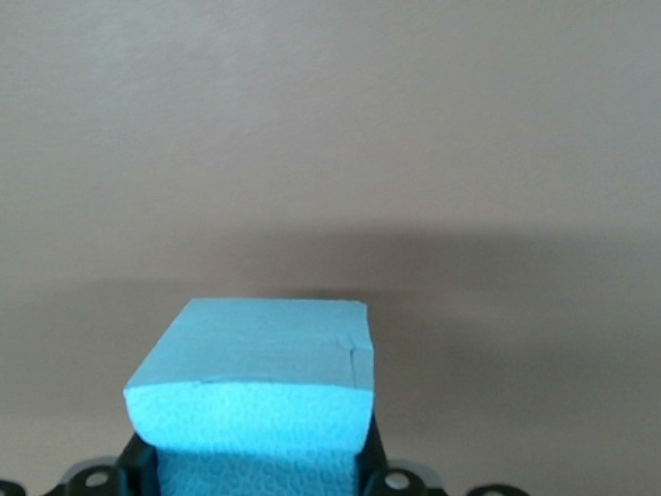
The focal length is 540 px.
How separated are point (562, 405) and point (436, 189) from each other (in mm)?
130

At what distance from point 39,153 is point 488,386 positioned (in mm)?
253

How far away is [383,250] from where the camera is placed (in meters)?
0.269

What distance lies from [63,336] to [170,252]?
7.4 cm

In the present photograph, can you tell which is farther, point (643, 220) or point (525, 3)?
point (643, 220)

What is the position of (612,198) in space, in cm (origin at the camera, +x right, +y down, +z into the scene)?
(13.5, -2.4, 26.5)

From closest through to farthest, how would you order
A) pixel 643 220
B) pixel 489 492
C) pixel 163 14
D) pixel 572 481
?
pixel 489 492, pixel 163 14, pixel 643 220, pixel 572 481

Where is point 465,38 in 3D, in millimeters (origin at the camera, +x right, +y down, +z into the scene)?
(62, -96, 250)

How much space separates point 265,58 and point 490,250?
14.2cm

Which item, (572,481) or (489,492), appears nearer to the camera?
(489,492)

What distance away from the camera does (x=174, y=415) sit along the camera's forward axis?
12.5cm

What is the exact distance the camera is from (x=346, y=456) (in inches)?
5.00

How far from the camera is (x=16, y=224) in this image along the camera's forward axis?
10.38 inches

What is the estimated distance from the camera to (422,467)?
0.286m

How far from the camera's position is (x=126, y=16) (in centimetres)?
24.5

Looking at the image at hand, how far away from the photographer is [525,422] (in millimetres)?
287

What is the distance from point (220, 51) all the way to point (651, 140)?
20.7 cm

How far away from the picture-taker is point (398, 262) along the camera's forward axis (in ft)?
0.886

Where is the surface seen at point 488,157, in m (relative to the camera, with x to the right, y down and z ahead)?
(0.074, -0.043, 0.260)

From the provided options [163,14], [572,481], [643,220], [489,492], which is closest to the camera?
[489,492]

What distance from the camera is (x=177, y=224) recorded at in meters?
0.265

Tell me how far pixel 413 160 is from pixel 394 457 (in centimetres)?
15.6

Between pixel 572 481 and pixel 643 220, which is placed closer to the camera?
pixel 643 220
